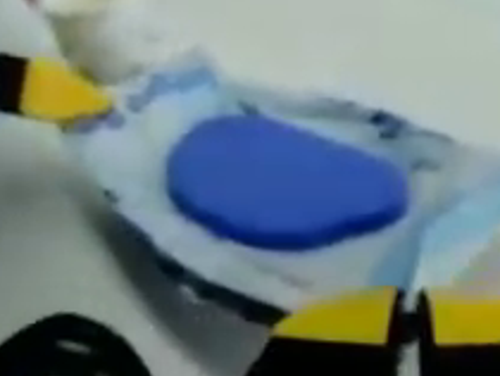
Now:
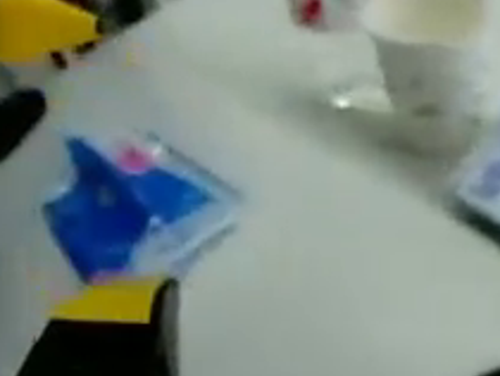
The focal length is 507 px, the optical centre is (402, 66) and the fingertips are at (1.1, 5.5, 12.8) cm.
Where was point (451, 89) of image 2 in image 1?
[98, 56]
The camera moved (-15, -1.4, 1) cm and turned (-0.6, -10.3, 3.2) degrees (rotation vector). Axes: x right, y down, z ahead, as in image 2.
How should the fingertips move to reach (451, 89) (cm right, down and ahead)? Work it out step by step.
In image 1: (98, 56)
Lens distortion: too large to triangulate
Depth by eye ≈ 26.1 cm
Right of the camera = (x − centre x) × depth / focal length = (451 − 402) × 26.1 / 507 = 2.5 cm
Down from the camera = (y − centre y) × depth / focal length = (89 − 66) × 26.1 / 507 = 1.2 cm
From the fingertips = (right, down, depth) − fingertips = (2.5, 1.2, 26.1) − (1.1, 5.5, 12.8) = (1.4, -4.3, 13.3) cm
Between the fingers? no
